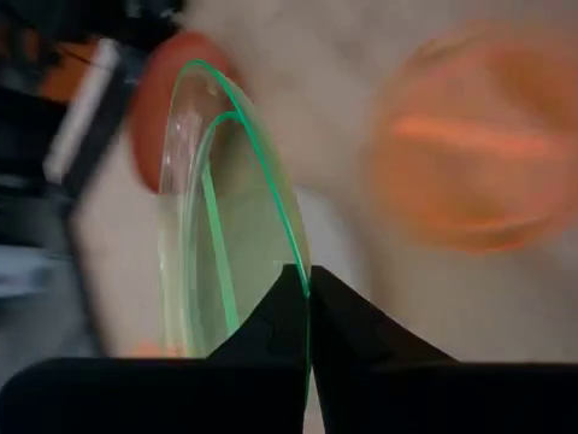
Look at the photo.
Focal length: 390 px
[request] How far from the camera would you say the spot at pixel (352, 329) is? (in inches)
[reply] 2.7 in
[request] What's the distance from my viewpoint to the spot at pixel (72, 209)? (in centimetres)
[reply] 69.9 cm
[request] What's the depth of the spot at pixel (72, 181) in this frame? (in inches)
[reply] 27.2 in
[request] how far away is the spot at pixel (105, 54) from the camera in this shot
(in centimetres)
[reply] 65.2 cm
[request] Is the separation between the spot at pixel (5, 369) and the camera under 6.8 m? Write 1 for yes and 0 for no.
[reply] 1
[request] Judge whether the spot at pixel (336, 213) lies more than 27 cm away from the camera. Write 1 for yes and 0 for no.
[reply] 1
